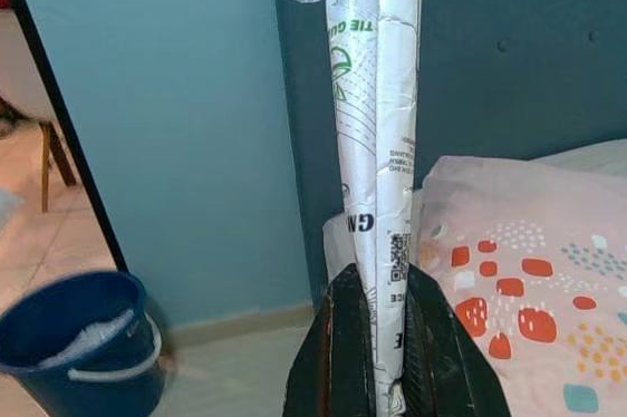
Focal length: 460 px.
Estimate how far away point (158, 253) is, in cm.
104.6
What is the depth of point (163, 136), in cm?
90.3
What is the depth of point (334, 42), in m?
0.091
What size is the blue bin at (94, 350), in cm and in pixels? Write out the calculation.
Actual span ≈ 36.4 cm
Edges: (32, 294), (156, 406)
Span in pixels = sqrt((156 - 32)^2 + (406 - 294)^2) = 167 px
